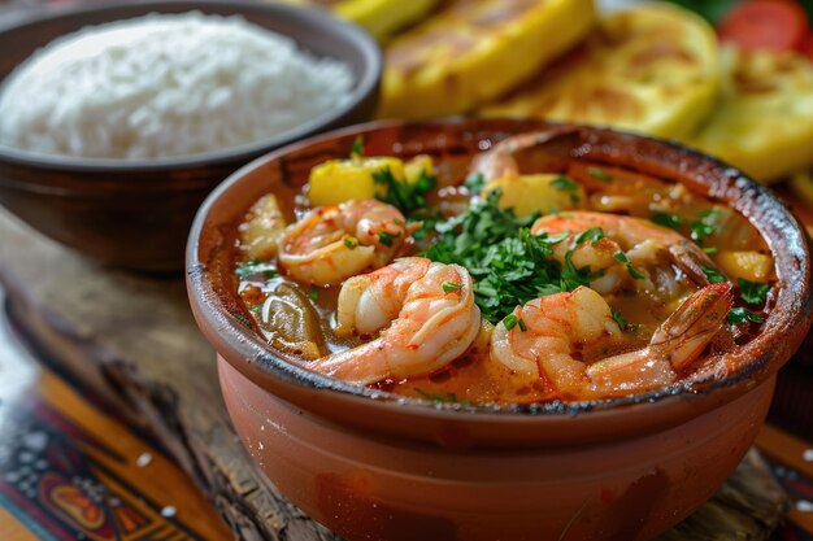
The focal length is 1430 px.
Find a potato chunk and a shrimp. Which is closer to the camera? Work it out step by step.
Potato chunk: at (360, 178), depth ≈ 42.7 cm
Shrimp: at (603, 332), depth ≈ 36.4 cm
Compare the depths: 36.4 < 42.7
Closer: shrimp
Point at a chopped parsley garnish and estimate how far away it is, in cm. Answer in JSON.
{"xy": [507, 257], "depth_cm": 38.8}
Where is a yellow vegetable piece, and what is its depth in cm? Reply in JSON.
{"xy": [537, 193], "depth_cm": 42.3}
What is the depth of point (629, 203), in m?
0.424
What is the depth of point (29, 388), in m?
0.509
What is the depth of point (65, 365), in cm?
52.2
